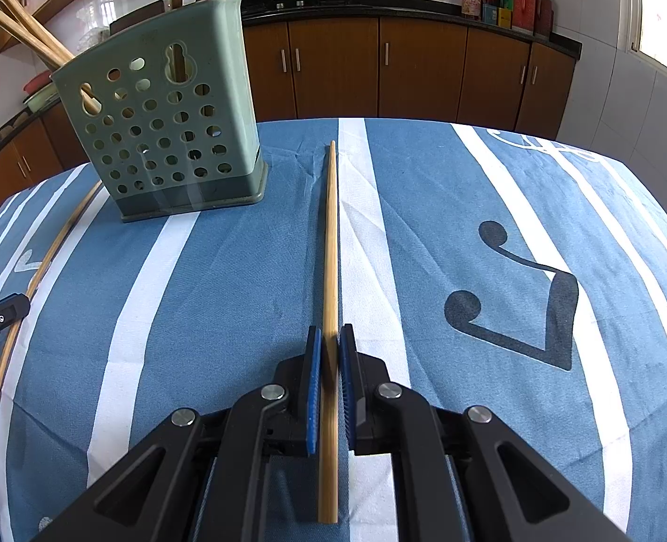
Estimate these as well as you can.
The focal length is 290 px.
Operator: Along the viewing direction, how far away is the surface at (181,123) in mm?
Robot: 144 mm.
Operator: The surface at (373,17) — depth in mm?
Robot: 844 mm or so.
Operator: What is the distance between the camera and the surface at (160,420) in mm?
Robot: It's 105 mm away.
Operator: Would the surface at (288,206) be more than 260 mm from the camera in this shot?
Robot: No.
